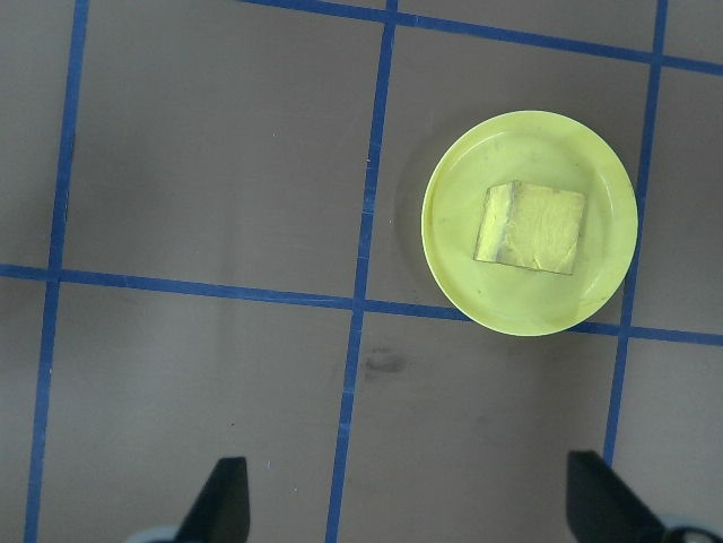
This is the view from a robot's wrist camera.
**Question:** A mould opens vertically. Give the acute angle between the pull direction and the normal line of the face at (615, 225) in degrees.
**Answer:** Approximately 30°

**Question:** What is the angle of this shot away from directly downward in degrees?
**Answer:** Approximately 6°

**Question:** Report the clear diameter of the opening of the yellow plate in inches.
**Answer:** Approximately 6.9 inches

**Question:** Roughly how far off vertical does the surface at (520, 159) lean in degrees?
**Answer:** Approximately 89°

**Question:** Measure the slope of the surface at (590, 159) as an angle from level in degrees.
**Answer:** Approximately 31°

